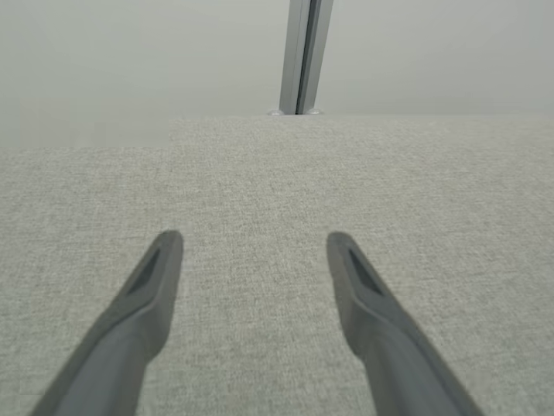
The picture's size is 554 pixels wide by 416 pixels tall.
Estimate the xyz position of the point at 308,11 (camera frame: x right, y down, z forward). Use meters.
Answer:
(0.049, -0.297, 0.578)

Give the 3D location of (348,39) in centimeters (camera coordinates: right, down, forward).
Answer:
(11.7, -27.3, 62.0)

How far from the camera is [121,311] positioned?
0.247 feet

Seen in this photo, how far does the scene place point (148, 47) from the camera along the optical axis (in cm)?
56.2

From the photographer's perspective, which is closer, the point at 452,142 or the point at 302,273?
the point at 302,273

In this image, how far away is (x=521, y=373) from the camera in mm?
151

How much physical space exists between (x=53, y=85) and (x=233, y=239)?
0.530 meters

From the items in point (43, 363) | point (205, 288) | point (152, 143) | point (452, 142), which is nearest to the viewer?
point (43, 363)

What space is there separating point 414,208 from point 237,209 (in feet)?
0.348

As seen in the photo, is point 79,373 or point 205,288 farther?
point 205,288

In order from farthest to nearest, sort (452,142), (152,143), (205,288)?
1. (452,142)
2. (152,143)
3. (205,288)

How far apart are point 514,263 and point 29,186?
11.04 inches

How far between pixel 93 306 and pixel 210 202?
8.8 centimetres

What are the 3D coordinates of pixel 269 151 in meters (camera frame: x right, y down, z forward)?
(-0.005, -0.042, 0.284)

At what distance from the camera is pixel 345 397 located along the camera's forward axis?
13.8cm

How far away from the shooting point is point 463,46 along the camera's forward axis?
651 mm

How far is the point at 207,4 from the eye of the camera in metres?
0.544

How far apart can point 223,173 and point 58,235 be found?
10.5 cm

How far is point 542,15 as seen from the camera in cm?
63.5

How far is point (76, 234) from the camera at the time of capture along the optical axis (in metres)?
0.194

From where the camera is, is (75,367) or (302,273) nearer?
(75,367)

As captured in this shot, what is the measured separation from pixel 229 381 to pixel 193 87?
0.548 metres

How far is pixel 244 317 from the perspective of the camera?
161mm
